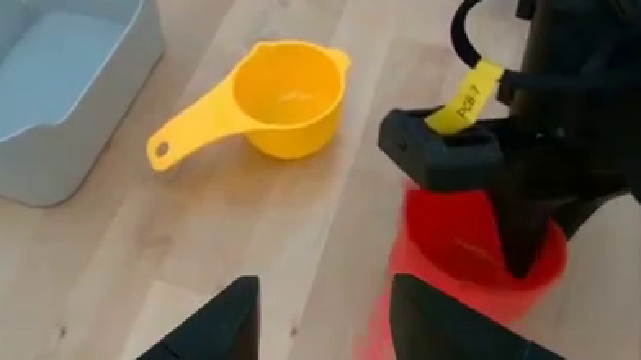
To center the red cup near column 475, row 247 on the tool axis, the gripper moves 101mm right and 66mm down.
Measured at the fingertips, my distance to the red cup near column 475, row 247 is 220mm.
